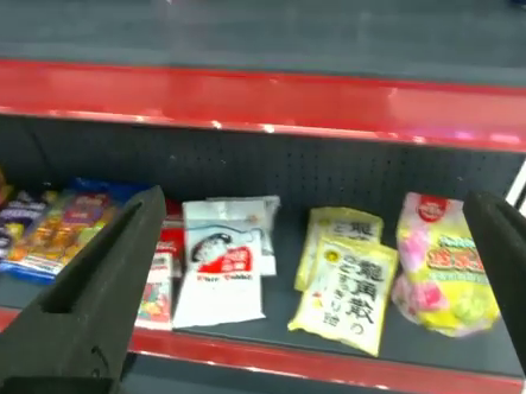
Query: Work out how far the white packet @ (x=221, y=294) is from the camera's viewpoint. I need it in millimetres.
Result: 615 mm
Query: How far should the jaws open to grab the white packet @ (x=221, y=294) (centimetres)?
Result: 11.6 cm
